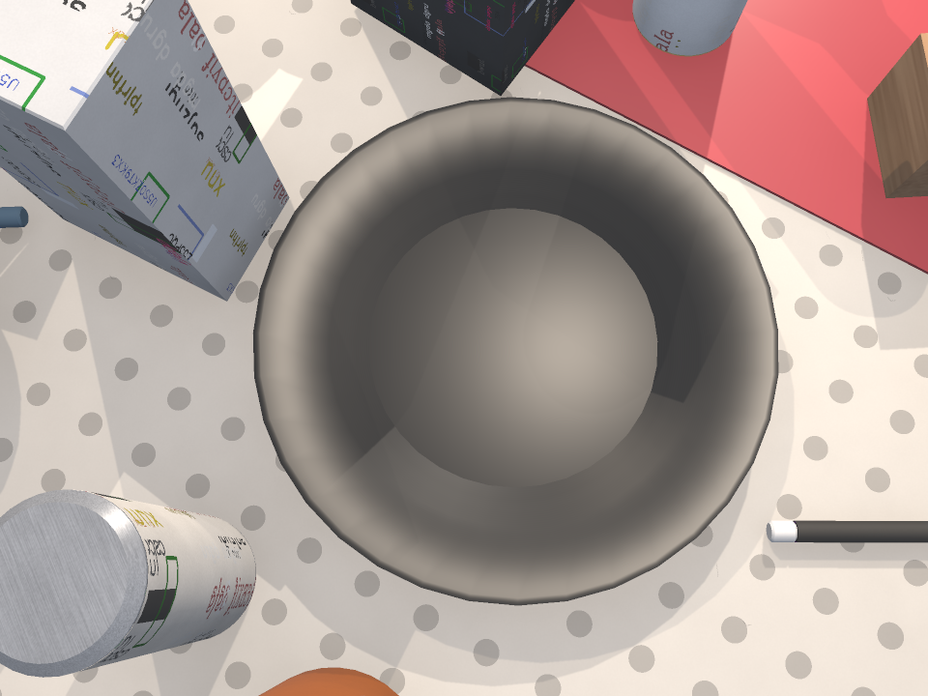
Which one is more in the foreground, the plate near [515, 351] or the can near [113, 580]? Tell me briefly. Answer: The can is the nearer one.
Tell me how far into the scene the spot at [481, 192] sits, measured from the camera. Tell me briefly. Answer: Somewhere near 41.2 centimeters.
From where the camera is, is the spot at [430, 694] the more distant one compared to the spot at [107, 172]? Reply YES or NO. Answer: YES
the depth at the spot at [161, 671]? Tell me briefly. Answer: 36.7 centimeters or so.
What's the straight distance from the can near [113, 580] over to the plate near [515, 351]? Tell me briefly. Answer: ~20.5 centimeters
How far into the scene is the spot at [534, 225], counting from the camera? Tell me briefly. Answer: Around 41.0 centimeters.
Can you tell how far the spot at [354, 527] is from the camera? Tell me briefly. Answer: 36.1 centimeters from the camera.
